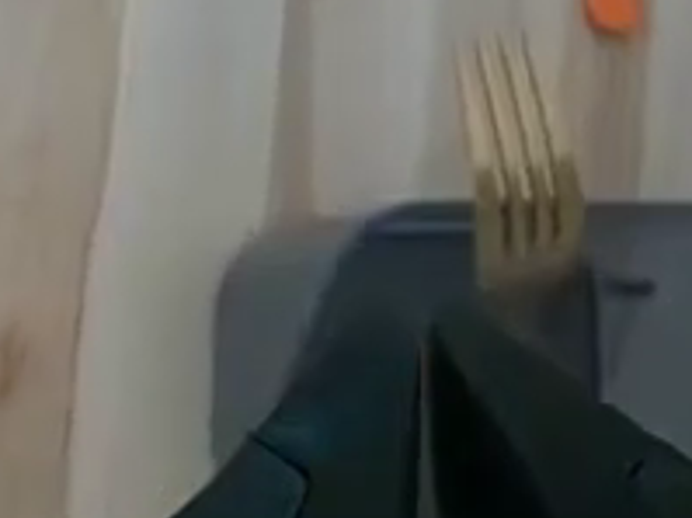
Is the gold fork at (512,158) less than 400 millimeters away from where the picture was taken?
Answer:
Yes
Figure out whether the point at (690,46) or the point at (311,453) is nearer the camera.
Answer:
point at (311,453)
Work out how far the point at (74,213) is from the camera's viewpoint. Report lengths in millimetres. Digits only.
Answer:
279
